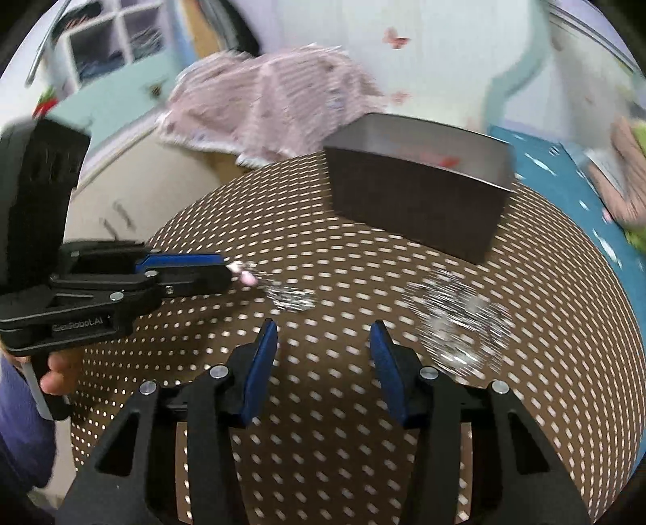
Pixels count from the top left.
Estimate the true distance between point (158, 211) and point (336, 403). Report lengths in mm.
921 millimetres
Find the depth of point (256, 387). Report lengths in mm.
77 millimetres
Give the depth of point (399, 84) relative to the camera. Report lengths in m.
1.042 metres
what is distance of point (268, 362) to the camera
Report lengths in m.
0.098 metres
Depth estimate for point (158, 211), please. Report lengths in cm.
75.6 centimetres
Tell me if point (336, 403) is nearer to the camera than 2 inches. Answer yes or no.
No
